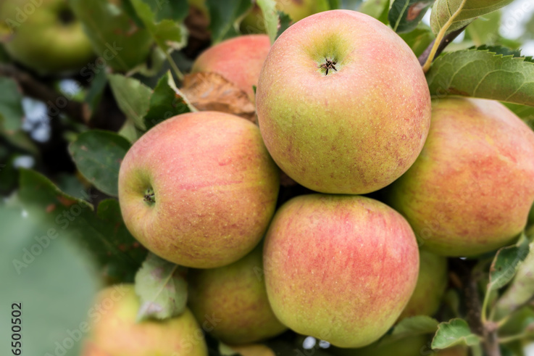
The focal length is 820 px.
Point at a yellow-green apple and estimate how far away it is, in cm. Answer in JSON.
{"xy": [342, 103], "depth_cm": 33.0}
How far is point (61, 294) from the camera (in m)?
0.180
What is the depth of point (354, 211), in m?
0.360
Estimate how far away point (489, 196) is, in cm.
37.6
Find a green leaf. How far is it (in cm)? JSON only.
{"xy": [504, 80], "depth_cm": 36.0}
